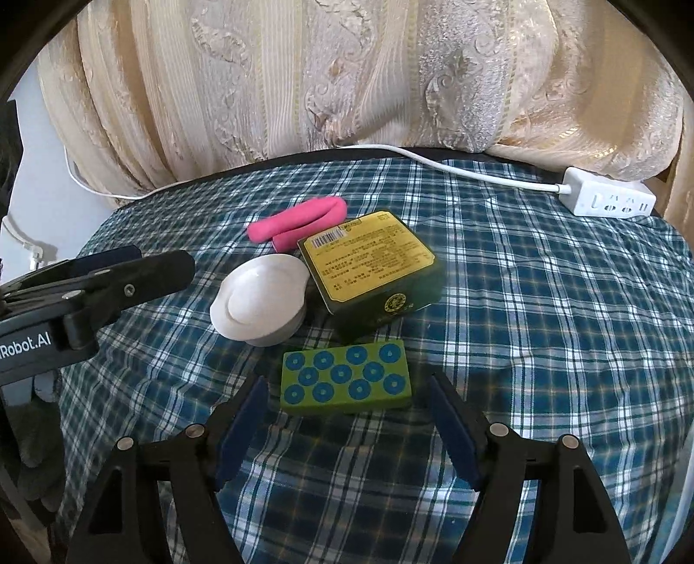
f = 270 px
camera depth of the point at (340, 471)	4 inches.
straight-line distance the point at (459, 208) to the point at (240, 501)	10 inches.
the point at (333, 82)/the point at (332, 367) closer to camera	The point at (332, 367).
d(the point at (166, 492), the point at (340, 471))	4 inches.
